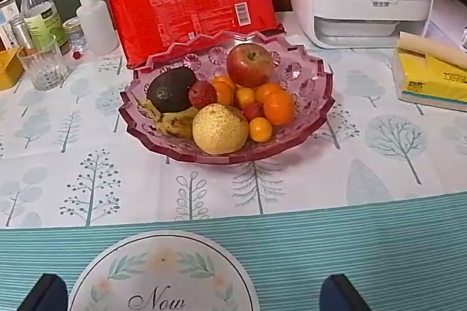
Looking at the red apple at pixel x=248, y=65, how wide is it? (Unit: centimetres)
6.6 cm
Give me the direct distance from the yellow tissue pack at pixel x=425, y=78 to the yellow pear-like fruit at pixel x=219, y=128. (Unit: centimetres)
Roughly 32.7 cm in a straight line.
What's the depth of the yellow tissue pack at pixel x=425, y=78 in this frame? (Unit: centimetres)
I'd estimate 42.6 cm.
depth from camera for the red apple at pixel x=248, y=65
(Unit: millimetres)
I'd estimate 451 mm.
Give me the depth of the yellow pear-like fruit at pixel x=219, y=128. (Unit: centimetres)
Its depth is about 39.5 cm.
